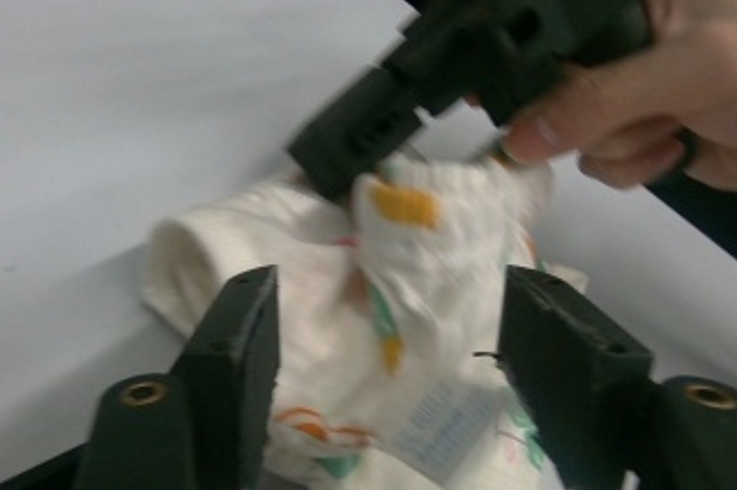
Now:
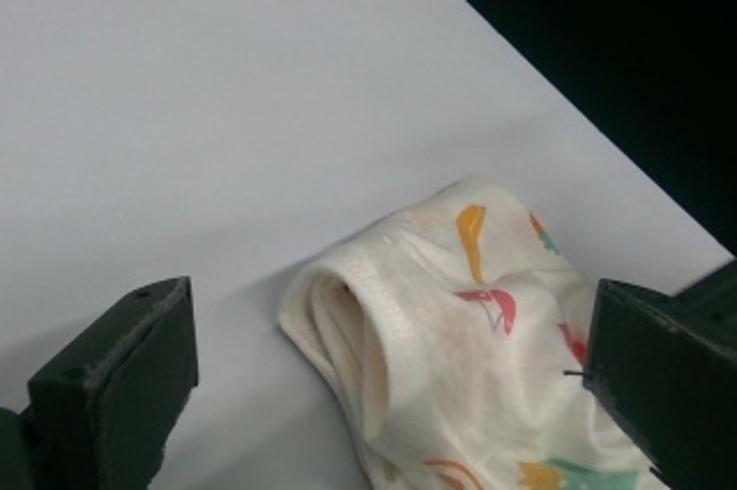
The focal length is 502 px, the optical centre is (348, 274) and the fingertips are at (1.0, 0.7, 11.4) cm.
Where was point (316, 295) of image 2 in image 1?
[180, 263]
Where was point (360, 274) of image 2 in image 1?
[209, 220]
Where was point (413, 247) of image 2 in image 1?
[281, 202]
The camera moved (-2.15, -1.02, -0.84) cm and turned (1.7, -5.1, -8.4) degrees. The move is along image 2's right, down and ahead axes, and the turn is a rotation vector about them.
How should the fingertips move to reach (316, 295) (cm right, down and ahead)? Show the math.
In image 1: (180, 263)
Lens distortion: small
With the camera's turn undone = (180, 263) rotated by (-1.7, 5.1, 8.4) degrees = (231, 257)
Shift in x = 231 - 316 = -85 px
Pixels from centre = 231 - 348 = -117 px
Depth = (focal length * move right - pixels from centre * move ahead) / shift = (502 * (-2.15) - (-117) * (-0.84)) / (-85) = (-1079.3 - 98.28) / (-85) = -1177.58 / (-85) = 13.9 cm
Right of the camera = (x - centre x) * depth / focal length = (316 - 348) * 13.9 / 502 = -0.9 cm
Down from the camera = (y - centre y) * depth / focal length = (295 - 274) * 13.9 / 502 = 0.6 cm
From the fingertips = (right, down, depth) - fingertips = (-0.9, 0.6, 13.9) - (1.0, 0.7, 11.4) = (-1.9, -0.1, 2.5) cm
Between the fingers? no
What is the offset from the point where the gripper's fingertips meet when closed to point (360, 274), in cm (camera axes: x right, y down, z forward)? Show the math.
In image 1: (209, 220)
Lens distortion: small
With the camera's turn undone = (209, 220) rotated by (-1.7, 5.1, 8.4) degrees = (264, 220)
Shift in x = 264 - 360 = -96 px
Pixels from centre = 264 - 348 = -84 px
Depth = (focal length * move right - pixels from centre * move ahead) / shift = (502 * (-2.15) - (-84) * (-0.84)) / (-96) = (-1079.3 - 70.56) / (-96) = -1149.86 / (-96) = 12.0 cm
Right of the camera = (x - centre x) * depth / focal length = (360 - 348) * 12.0 / 502 = 0.3 cm
Down from the camera = (y - centre y) * depth / focal length = (274 - 274) * 12.0 / 502 = 0.0 cm
From the fingertips = (right, down, depth) - fingertips = (0.3, 0.0, 12.0) - (1.0, 0.7, 11.4) = (-0.7, -0.7, 0.6) cm
Between the fingers? maybe
